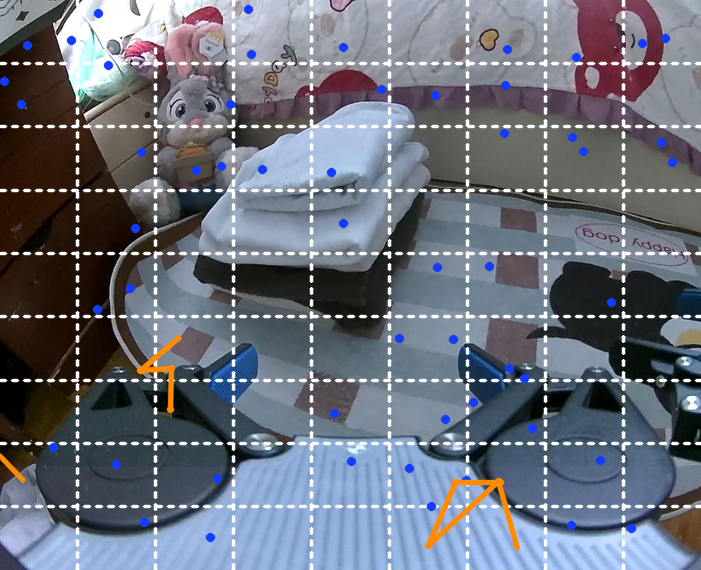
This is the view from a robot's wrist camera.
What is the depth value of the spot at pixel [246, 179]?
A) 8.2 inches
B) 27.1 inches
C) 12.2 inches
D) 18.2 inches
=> D
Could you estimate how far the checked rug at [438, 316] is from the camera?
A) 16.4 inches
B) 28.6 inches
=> A
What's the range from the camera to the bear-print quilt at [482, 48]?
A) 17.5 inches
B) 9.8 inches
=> A
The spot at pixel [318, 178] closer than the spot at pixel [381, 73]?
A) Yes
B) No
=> A
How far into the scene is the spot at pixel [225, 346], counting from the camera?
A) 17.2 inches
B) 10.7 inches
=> A
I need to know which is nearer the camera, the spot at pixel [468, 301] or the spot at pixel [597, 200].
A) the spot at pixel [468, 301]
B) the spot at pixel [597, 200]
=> A
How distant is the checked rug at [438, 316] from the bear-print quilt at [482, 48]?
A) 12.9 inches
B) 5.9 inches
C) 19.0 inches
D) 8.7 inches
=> C
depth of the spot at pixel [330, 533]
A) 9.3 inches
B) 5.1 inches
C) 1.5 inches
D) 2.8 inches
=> C
